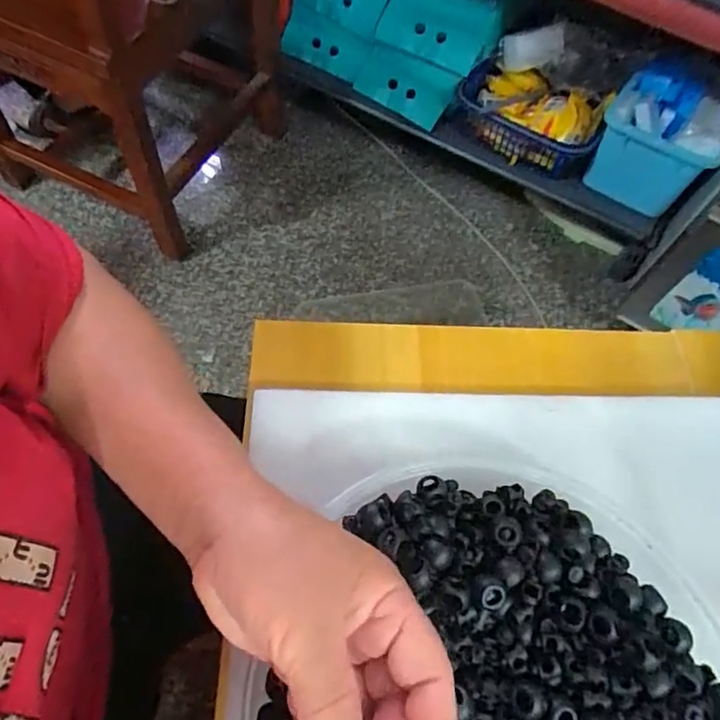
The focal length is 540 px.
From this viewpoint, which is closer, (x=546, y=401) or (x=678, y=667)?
(x=678, y=667)

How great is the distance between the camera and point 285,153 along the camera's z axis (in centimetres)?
130.9

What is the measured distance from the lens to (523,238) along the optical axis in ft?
4.035

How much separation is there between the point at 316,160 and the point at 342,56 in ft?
0.767

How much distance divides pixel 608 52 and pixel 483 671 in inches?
48.94

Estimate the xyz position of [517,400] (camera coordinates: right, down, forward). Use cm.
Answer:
(10.0, 2.5, 35.9)

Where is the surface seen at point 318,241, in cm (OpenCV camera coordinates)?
(-9.0, -25.4, 113.3)

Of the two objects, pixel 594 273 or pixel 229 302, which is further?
pixel 594 273

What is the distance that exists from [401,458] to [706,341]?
0.258 meters

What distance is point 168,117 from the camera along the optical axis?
1.352 meters

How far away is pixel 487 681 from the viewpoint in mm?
268

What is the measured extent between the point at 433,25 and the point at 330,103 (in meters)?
0.305

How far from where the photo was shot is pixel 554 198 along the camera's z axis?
111.7cm

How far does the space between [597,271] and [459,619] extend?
1090 millimetres

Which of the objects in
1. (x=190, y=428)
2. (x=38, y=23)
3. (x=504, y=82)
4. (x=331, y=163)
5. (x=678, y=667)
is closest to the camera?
(x=190, y=428)

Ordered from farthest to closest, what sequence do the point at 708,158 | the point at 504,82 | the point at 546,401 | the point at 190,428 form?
1. the point at 504,82
2. the point at 708,158
3. the point at 546,401
4. the point at 190,428

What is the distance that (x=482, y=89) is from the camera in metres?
1.125

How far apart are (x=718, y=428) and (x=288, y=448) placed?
271mm

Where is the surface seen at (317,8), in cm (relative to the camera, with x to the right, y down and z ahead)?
(-10.3, -83.4, 124.1)

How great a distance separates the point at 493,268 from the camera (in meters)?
1.164

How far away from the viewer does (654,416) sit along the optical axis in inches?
14.35

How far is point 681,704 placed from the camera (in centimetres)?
26.2

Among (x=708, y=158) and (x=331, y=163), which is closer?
(x=708, y=158)
